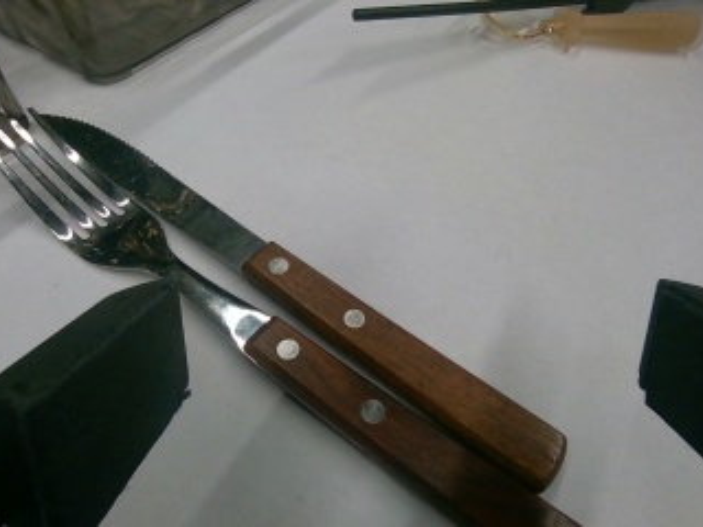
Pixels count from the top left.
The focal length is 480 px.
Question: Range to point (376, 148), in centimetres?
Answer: The depth is 18.5 cm.

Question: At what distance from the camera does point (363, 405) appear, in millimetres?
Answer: 116 mm or so.

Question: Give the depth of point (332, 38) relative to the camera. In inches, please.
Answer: The depth is 9.1 in.

